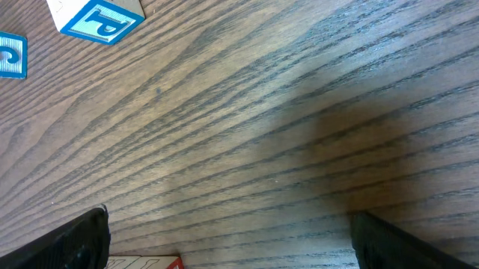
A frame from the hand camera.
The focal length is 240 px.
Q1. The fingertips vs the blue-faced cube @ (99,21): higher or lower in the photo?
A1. The fingertips are lower in the photo.

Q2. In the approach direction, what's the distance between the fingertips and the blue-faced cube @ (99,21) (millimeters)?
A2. 56 millimeters forward.

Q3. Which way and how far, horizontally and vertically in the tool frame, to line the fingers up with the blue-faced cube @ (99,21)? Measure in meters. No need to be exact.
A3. Move the gripper 0.07 meters to the left and 0.07 meters up.

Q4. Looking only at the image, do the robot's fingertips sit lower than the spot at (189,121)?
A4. Yes.

